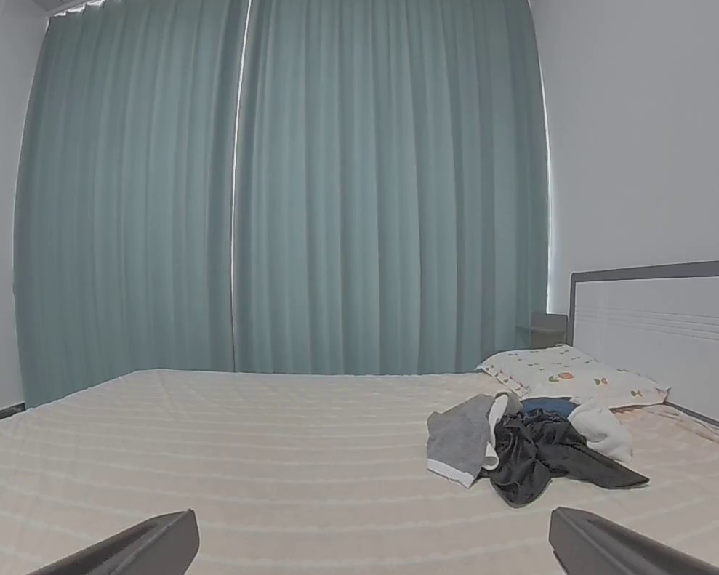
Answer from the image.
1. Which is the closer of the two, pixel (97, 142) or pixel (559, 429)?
pixel (559, 429)
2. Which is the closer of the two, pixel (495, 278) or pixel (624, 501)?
pixel (624, 501)
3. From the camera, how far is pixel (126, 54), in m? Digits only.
2.03
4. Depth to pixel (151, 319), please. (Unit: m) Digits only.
2.00
